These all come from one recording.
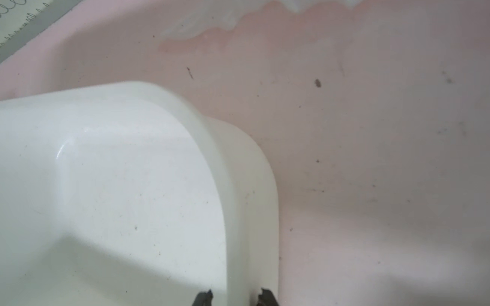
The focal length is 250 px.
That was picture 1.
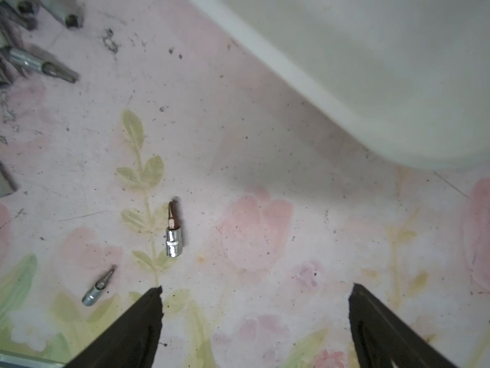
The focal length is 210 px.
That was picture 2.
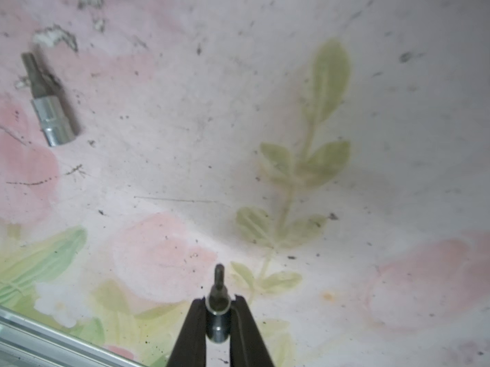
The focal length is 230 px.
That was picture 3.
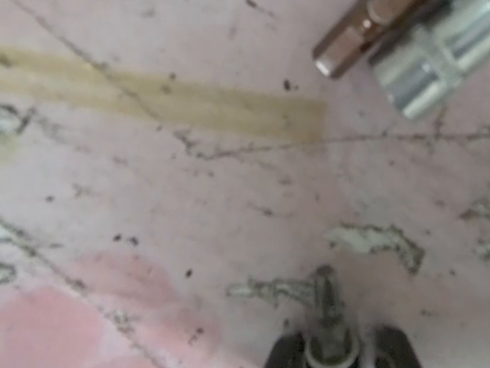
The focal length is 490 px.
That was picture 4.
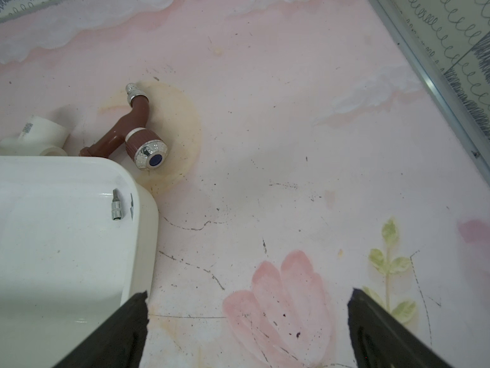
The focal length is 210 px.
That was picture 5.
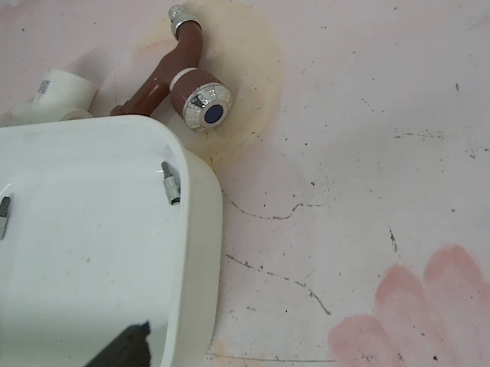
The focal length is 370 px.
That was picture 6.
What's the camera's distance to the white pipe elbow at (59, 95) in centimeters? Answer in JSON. {"result_cm": 32}
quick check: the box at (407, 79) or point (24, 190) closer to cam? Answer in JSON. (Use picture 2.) {"result": "box at (407, 79)"}
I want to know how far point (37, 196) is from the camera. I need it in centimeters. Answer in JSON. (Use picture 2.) {"result_cm": 16}
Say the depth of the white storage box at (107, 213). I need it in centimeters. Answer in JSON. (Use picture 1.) {"result_cm": 20}
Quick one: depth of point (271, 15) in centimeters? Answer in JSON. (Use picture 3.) {"result_cm": 8}
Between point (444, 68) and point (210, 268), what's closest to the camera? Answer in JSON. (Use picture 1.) {"result": "point (444, 68)"}
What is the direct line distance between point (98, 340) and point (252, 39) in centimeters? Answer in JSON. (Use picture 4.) {"result_cm": 7}
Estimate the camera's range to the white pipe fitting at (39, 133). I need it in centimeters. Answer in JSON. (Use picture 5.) {"result_cm": 24}
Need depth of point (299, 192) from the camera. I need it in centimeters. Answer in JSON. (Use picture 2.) {"result_cm": 15}
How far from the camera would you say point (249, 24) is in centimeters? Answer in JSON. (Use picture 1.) {"result_cm": 14}
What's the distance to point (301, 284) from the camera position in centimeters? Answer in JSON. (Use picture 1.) {"result_cm": 13}
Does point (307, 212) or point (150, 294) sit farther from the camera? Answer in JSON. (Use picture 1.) {"result": "point (150, 294)"}
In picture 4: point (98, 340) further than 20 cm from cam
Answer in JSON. {"result": false}
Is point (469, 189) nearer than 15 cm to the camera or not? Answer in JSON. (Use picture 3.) {"result": true}
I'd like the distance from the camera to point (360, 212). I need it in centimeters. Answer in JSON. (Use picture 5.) {"result_cm": 23}
